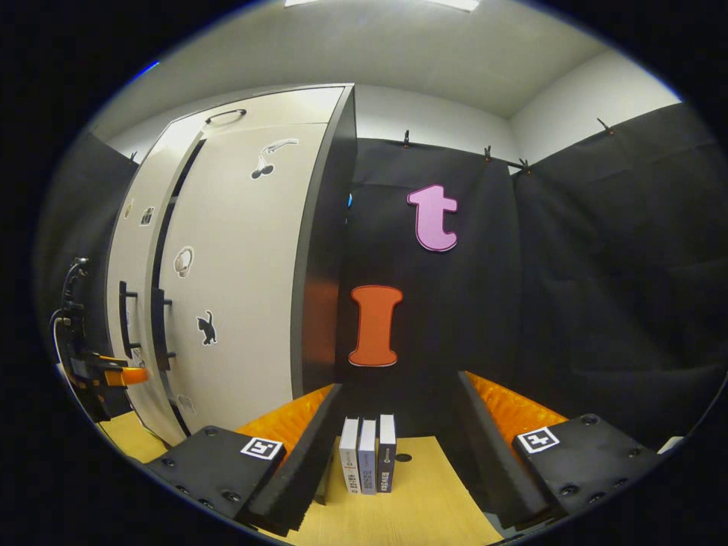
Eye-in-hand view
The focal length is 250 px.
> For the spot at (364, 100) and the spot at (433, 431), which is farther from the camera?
The spot at (364, 100)
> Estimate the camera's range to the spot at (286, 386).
30 cm
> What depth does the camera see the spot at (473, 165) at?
93 cm
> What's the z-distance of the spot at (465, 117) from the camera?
155 cm
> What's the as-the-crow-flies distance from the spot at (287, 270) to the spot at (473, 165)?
102 cm
